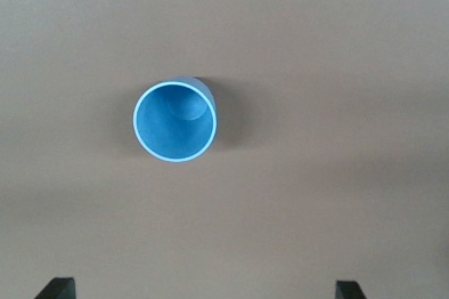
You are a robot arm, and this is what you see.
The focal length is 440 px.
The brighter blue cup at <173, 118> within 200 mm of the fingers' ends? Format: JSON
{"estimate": false}
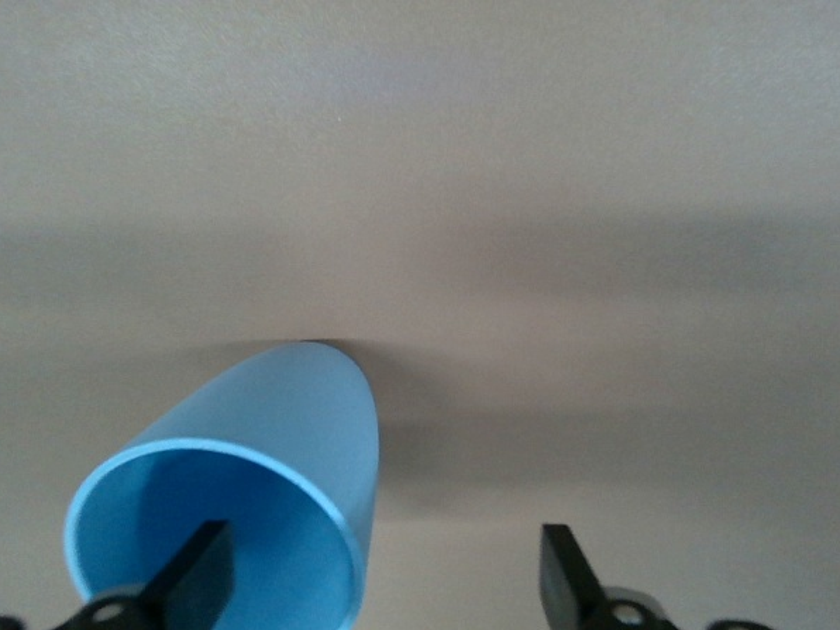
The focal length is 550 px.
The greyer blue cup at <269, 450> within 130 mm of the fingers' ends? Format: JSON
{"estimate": true}
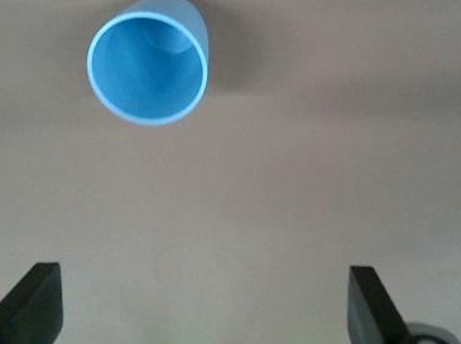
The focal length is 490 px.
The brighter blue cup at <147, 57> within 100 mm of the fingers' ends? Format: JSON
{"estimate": false}
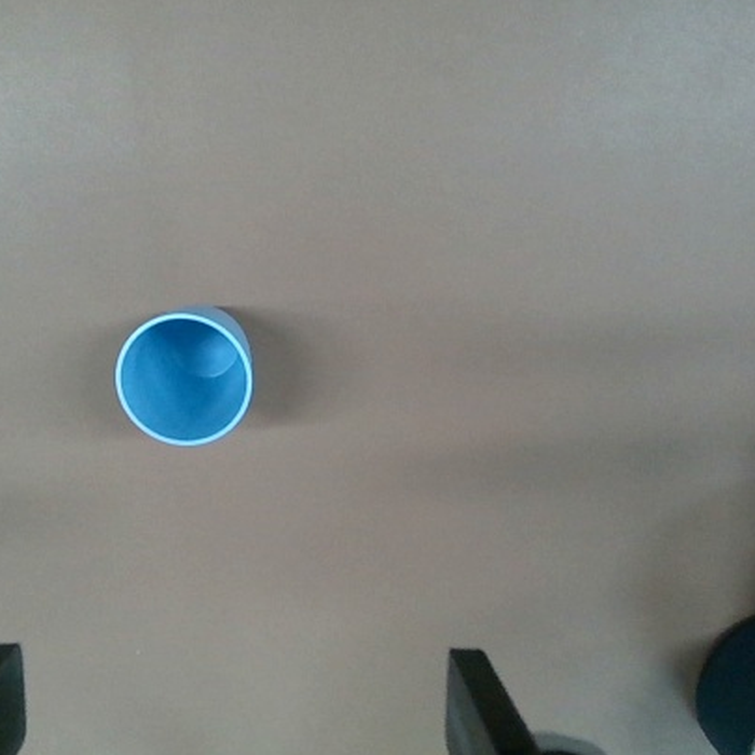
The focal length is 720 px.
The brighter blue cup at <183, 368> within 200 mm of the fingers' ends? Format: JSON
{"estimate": false}
